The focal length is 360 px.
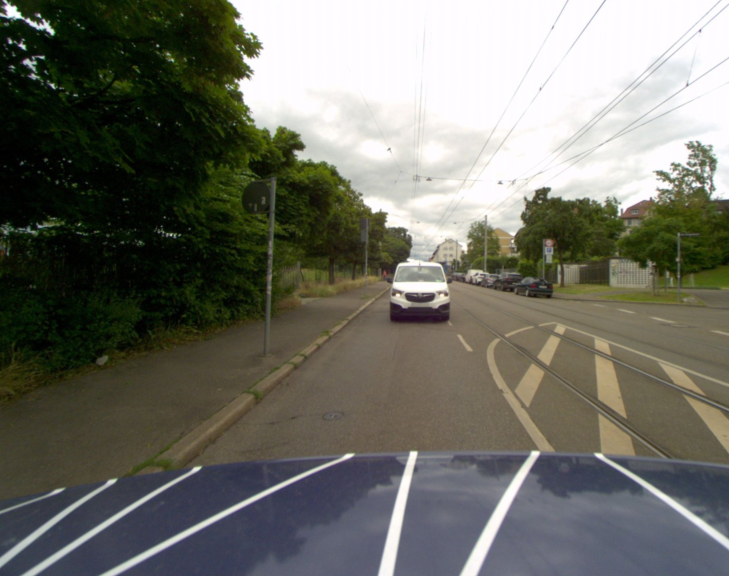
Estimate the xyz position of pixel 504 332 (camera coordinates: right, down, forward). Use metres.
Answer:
(3.76, 1.18, 9.18)

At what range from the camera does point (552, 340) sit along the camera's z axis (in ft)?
26.5

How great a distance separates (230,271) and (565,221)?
32.7m

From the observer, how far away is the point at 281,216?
989 centimetres

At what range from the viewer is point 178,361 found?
6.41 meters

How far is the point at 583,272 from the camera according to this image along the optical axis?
3703 centimetres

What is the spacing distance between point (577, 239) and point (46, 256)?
3263 cm

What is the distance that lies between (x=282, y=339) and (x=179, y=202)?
3.82 meters

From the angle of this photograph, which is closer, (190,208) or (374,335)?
(190,208)

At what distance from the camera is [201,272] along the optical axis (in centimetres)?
770

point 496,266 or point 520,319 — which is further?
point 496,266

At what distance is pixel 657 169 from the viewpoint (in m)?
66.0

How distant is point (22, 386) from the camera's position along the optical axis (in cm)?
443

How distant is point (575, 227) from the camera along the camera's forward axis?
29.0m

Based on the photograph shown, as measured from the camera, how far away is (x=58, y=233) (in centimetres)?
537

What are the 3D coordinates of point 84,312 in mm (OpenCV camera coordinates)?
(-4046, 347, 6009)

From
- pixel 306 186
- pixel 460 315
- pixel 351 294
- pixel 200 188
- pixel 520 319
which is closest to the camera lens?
pixel 200 188

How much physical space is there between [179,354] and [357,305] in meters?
9.70

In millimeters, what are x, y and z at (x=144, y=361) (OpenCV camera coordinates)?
(-3378, 1142, 6304)

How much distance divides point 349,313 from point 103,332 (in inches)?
338

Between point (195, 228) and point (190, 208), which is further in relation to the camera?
point (195, 228)

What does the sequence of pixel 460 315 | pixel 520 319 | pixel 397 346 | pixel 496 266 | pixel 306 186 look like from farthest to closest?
1. pixel 496 266
2. pixel 460 315
3. pixel 520 319
4. pixel 306 186
5. pixel 397 346

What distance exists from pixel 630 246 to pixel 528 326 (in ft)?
50.5
